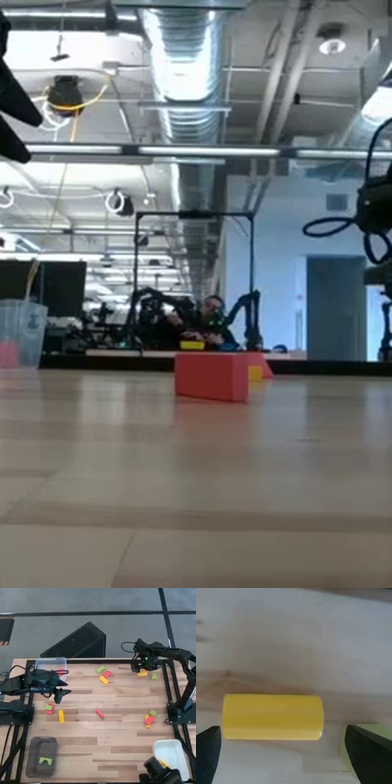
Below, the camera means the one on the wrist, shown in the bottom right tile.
The length of the yellow round bar at x=272, y=717 is about 2.4 inches.
The true width of the yellow round bar at x=272, y=717 is 1.1 inches.
